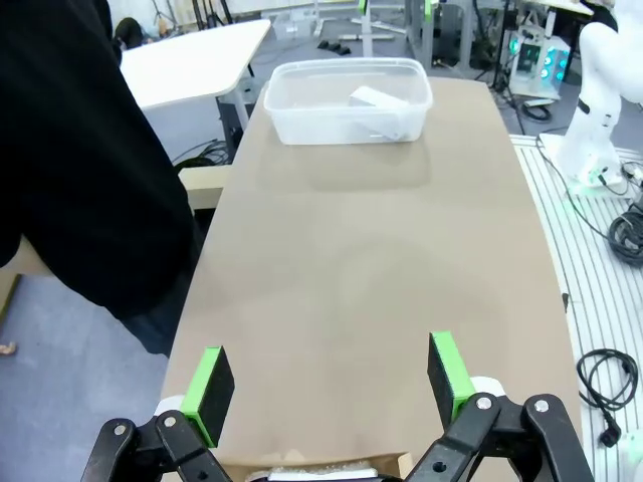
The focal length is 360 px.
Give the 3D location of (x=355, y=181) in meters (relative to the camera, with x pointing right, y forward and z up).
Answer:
(0.054, 0.670, 0.122)

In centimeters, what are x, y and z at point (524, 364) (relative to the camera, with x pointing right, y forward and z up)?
(28.0, 44.4, -16.5)

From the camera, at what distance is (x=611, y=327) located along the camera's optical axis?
1.896 ft

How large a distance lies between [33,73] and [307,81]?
60.9 centimetres

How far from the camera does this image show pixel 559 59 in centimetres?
213.5

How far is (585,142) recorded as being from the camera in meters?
0.72

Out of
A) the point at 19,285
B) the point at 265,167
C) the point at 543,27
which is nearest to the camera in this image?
the point at 265,167

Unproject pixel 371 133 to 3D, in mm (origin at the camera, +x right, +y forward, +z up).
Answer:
(90, 701, 227)

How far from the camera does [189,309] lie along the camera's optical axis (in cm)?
54.1

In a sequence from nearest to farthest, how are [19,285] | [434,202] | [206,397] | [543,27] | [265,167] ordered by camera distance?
[206,397] < [434,202] < [265,167] < [19,285] < [543,27]

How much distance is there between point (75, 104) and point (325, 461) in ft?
1.82

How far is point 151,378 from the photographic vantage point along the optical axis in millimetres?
1401

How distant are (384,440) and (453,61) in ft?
8.80

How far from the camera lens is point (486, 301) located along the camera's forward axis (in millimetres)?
508

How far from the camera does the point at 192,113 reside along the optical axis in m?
2.53

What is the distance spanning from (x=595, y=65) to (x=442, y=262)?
60.6 centimetres

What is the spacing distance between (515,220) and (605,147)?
43.6 cm

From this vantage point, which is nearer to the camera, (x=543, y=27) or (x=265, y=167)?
(x=265, y=167)

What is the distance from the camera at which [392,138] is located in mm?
712

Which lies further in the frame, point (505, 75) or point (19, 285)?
point (505, 75)

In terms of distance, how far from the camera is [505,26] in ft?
6.26

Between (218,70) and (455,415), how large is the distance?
46.59 inches

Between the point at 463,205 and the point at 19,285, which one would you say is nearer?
the point at 463,205
